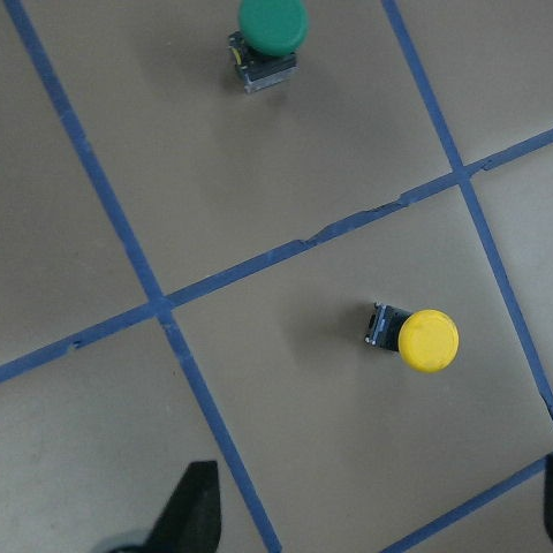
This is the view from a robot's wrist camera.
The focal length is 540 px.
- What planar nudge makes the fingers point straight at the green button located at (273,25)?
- 4.8 centimeters to the left, then 18.0 centimeters up
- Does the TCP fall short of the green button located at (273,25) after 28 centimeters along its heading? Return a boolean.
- false
